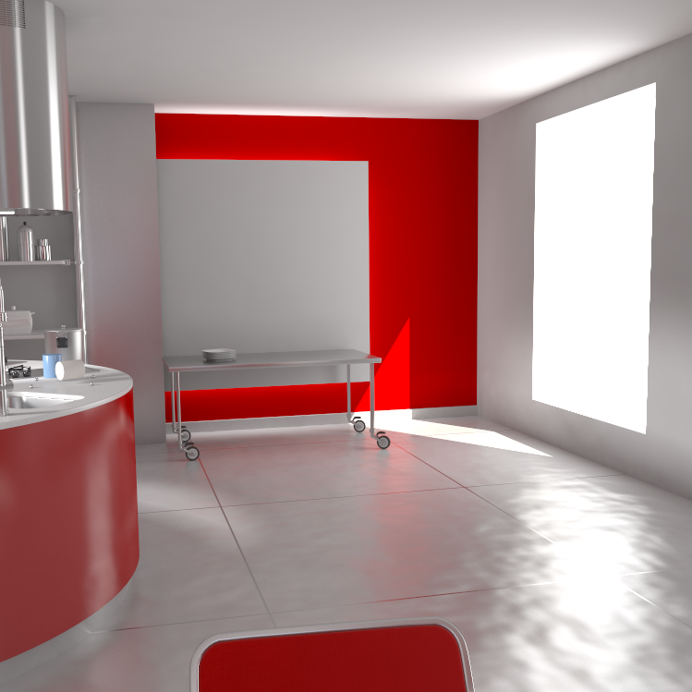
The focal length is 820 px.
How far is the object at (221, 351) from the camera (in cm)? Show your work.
Edge pixels: (202, 351), (236, 351)
True size ≈ 25.6 cm
Size in the image = 236 − 202 = 34 px
Distance from the camera = focal length × true size / size in the image = 820 × 25.6 / 34 = 617.4 cm
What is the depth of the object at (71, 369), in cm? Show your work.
Edge pixels: (55, 371), (85, 369)
True size ≈ 13.0 cm
Size in the image = √((85 − 55)² + (371 − 369)²) = 30 px
Distance from the camera = focal length × true size / size in the image = 820 × 13.0 / 30 = 355.3 cm
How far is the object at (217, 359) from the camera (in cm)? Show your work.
Edge pixels: (203, 361), (236, 358)
True size ≈ 24.6 cm
Size in the image = √((236 − 203)² + (361 − 358)²) = 33 px
Distance from the camera = focal length × true size / size in the image = 820 × 24.6 / 33 = 611.3 cm
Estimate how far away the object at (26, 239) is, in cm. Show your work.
Edge pixels: (25, 221), (28, 261)
True size ≈ 28.2 cm
Size in the image = √((28 − 25)² + (261 − 221)²) = 40 px
Distance from the camera = focal length × true size / size in the image = 820 × 28.2 / 40 = 578.1 cm
